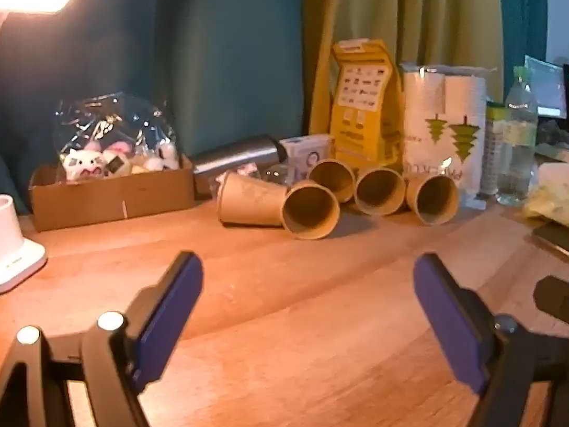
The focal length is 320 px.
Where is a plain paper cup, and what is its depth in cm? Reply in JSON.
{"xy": [309, 207], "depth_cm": 41.4}
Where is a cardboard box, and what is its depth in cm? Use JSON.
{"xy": [59, 205], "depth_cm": 34.6}
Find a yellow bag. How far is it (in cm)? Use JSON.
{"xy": [367, 96], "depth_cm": 54.9}
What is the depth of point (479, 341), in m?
0.07
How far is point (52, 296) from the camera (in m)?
0.23
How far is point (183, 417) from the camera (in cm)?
14.7
